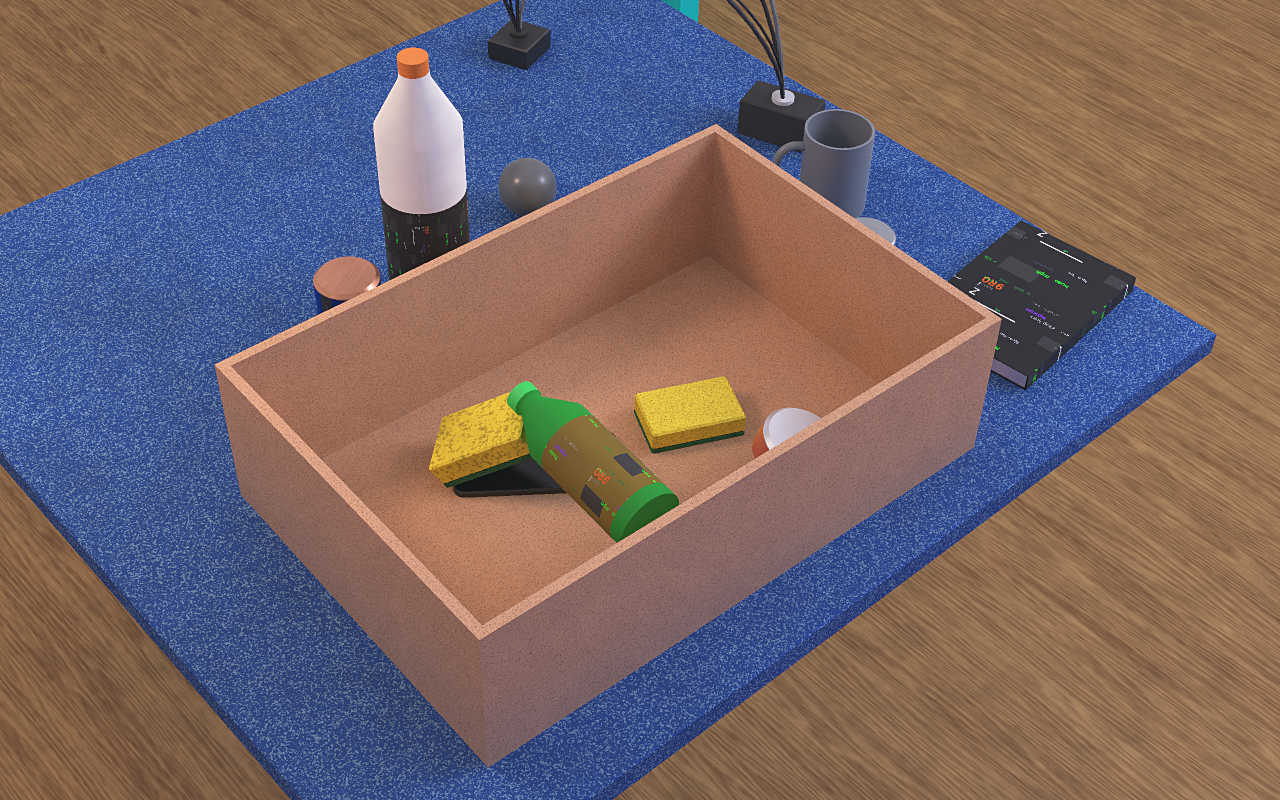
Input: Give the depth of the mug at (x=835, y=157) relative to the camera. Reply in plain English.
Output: Approximately 1.93 m.
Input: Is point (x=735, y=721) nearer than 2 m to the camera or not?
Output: No.
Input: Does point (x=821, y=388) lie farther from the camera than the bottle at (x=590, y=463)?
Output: Yes.
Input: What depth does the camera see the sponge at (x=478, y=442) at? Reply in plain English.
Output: Maybe 1.64 m.
